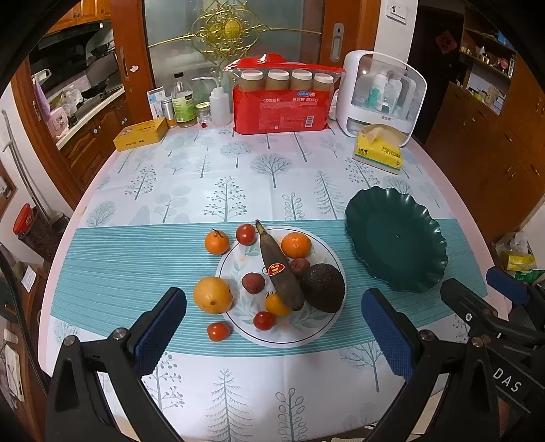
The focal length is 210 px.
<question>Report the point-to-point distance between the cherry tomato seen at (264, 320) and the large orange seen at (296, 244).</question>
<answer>About 120 millimeters, straight-line.</answer>
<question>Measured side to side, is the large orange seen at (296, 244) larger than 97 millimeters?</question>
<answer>no</answer>
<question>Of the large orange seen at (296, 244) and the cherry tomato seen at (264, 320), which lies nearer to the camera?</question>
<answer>Should be the cherry tomato.</answer>
